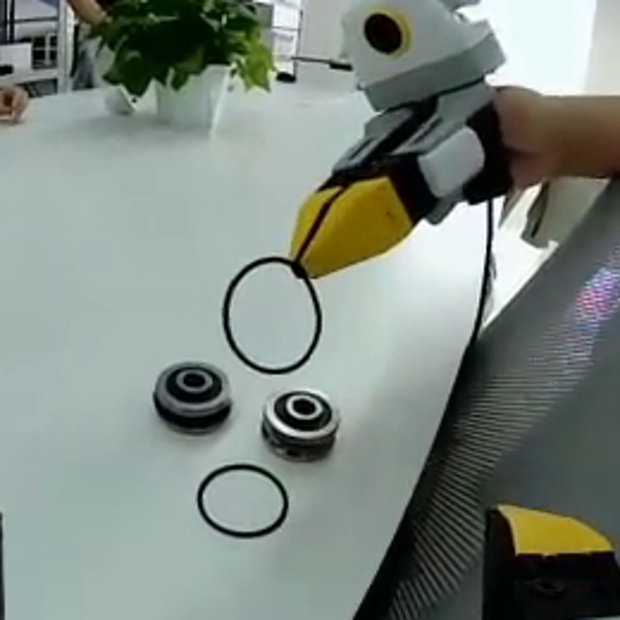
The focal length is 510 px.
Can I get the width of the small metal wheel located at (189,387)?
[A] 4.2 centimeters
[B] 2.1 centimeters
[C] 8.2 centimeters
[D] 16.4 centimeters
A
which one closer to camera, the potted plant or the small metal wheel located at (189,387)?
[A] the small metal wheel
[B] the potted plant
A
